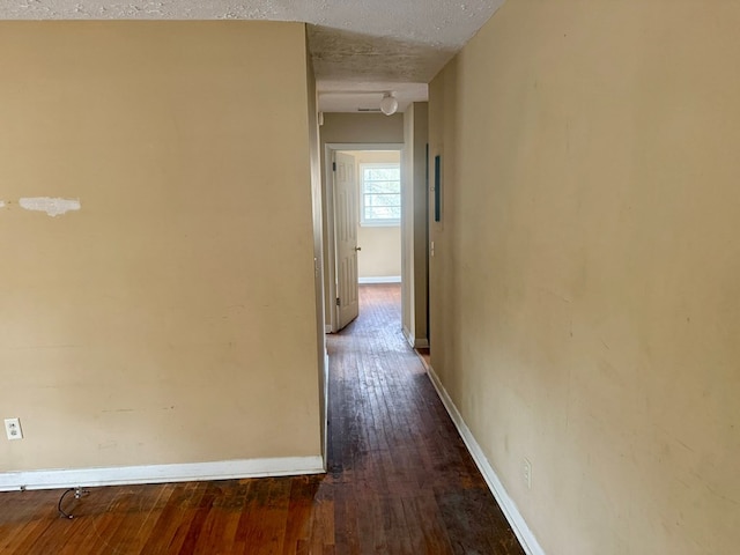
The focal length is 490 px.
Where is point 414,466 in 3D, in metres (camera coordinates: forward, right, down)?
(2.67, 0.25, 1.04)

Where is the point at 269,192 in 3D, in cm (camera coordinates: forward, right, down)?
(243, -50, -43)

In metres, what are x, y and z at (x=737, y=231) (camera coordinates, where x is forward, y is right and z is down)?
(0.92, 0.70, -0.09)

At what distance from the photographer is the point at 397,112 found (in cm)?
516

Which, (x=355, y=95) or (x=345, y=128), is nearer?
(x=355, y=95)

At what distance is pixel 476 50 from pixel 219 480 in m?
2.62

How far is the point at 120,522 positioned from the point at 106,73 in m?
2.10

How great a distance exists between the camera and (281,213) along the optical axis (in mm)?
2451

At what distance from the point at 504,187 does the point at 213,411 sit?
185 centimetres

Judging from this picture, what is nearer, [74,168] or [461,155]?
[74,168]

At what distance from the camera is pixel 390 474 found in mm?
2594

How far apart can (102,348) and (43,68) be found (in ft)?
4.48

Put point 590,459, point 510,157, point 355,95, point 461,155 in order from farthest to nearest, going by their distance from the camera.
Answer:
point 355,95, point 461,155, point 510,157, point 590,459

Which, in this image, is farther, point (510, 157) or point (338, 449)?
point (338, 449)

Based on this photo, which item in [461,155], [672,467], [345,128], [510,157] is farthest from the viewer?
[345,128]

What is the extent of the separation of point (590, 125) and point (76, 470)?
2850 mm

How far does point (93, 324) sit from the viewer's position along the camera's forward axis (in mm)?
2455

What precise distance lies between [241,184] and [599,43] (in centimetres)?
167

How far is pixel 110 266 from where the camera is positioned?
95.3 inches

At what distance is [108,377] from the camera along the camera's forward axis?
2.50 m

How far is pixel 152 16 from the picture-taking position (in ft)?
7.29

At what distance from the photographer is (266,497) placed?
7.91 ft

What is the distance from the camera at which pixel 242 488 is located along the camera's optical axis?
98.3 inches
